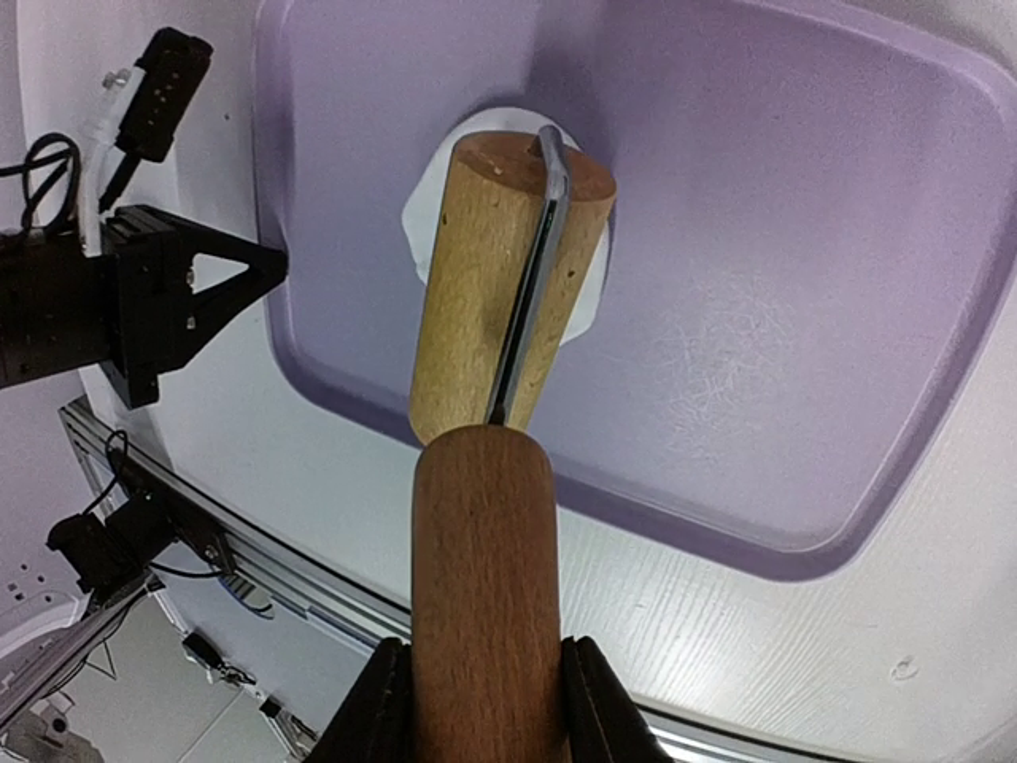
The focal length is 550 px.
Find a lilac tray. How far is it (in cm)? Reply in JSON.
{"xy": [811, 158], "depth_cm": 14.6}
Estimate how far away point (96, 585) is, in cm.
37.0
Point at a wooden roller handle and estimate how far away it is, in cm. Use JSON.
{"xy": [485, 520], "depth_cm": 8.8}
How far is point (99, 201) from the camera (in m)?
0.180
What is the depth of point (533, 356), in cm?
13.7
